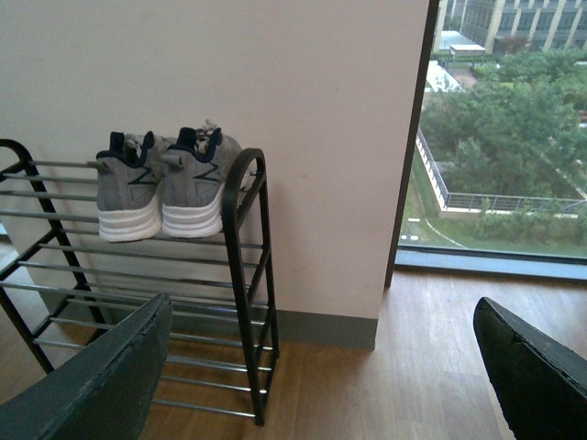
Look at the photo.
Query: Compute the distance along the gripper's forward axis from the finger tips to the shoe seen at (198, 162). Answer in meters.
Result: About 0.348 m
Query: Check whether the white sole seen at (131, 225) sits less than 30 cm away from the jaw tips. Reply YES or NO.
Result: NO
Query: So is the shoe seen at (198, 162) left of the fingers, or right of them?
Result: Left
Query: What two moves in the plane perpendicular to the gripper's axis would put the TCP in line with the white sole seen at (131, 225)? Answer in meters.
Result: 0.217 m left, 0.165 m down
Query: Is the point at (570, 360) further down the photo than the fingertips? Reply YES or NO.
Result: YES
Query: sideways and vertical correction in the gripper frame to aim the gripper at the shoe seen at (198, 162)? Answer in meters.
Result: 0.126 m left, 0.088 m down
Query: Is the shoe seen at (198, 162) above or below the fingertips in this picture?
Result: Above
